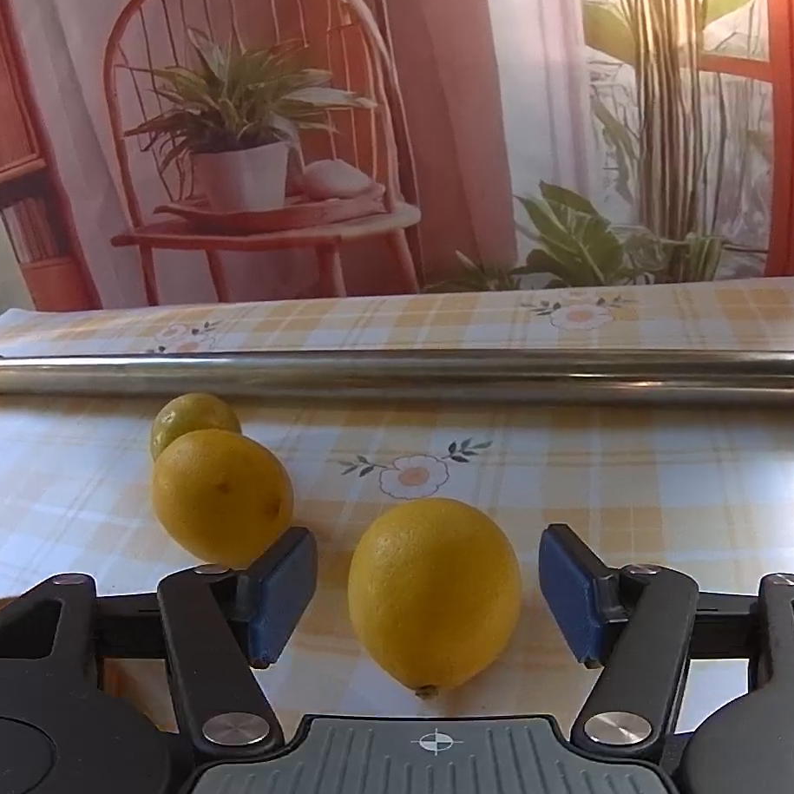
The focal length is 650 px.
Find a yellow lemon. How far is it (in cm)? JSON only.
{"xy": [436, 574], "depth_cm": 17.9}
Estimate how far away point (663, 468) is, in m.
0.27
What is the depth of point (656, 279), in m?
0.67
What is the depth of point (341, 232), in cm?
76.5
